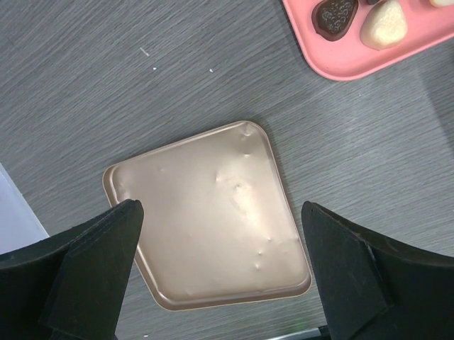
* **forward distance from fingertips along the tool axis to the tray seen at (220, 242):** 5.0 cm
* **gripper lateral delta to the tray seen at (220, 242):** 0.4 cm left
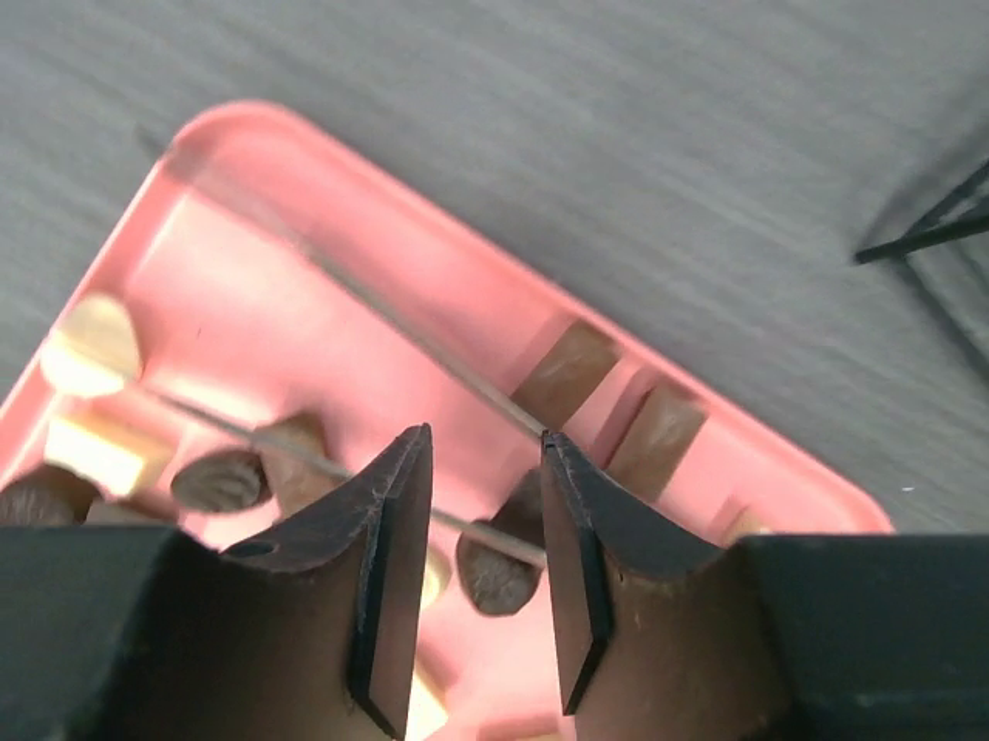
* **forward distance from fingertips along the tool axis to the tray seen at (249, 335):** 7.1 cm
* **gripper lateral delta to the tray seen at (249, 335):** 8.9 cm left
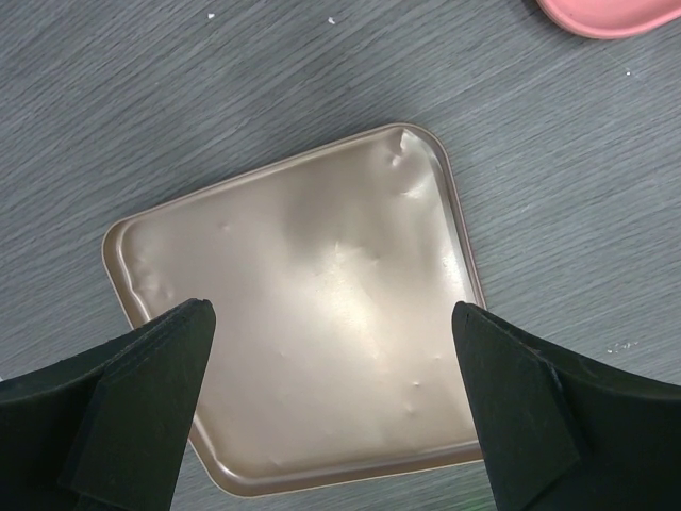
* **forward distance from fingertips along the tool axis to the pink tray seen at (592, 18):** 9.8 cm
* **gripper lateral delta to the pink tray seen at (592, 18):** 10.5 cm right
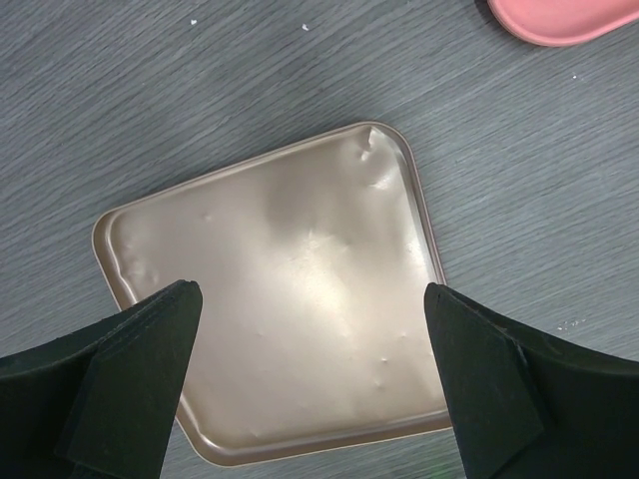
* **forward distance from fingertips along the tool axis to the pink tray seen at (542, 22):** 10.3 cm
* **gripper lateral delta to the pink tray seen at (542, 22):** 10.3 cm right
